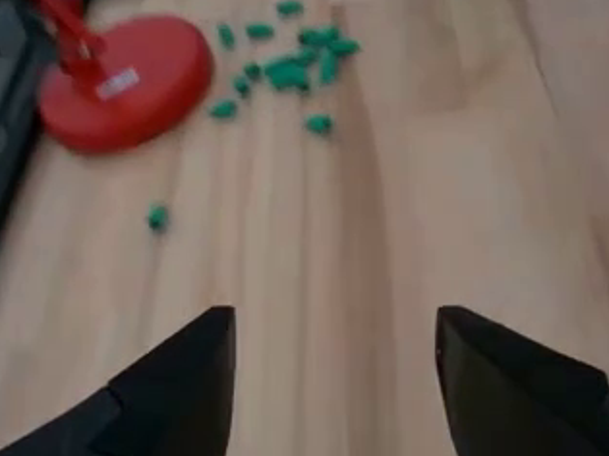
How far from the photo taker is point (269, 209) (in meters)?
0.405

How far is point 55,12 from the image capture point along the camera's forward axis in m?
0.447

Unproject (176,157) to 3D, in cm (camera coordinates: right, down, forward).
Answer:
(-9.4, -5.2, 45.8)

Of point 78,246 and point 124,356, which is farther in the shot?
point 78,246

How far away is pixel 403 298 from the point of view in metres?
0.343

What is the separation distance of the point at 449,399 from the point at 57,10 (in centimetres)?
44.1

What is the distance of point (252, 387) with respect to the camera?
0.332 metres

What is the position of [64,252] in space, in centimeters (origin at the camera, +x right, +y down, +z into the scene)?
(-16.5, 1.7, 42.7)

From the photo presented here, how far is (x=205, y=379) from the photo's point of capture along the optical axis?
78 mm

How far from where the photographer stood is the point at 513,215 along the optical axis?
358 mm

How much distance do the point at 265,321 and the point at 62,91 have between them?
0.912ft

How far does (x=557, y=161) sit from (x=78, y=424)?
360 millimetres

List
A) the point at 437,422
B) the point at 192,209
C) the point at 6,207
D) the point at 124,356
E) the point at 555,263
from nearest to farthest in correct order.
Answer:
the point at 437,422 < the point at 555,263 < the point at 124,356 < the point at 192,209 < the point at 6,207

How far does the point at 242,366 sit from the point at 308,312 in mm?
47

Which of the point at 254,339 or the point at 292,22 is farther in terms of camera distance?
the point at 292,22

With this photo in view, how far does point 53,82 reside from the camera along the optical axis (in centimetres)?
51.0

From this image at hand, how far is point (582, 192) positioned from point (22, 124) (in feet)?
1.378

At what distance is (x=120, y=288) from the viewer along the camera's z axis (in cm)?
39.4

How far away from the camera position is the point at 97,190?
45.7 cm

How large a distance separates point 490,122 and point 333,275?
0.479ft

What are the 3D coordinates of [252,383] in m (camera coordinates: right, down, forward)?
(-0.028, 0.083, 0.333)

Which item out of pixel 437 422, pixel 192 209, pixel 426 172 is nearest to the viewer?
pixel 437 422

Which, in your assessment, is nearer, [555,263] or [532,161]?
[555,263]
